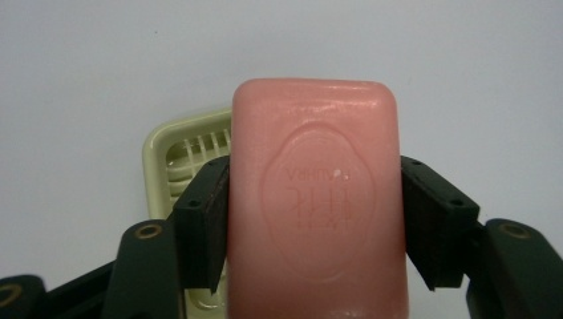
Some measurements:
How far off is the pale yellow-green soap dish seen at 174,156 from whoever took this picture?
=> 0.187 meters
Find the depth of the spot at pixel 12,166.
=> 0.198 meters
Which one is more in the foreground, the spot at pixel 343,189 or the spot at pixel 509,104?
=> the spot at pixel 343,189
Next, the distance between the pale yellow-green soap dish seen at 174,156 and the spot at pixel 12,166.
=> 0.118 meters
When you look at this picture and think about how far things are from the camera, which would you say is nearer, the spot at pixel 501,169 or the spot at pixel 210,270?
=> the spot at pixel 210,270
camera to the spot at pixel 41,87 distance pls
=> 0.220 meters
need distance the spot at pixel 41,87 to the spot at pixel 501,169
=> 0.349 meters
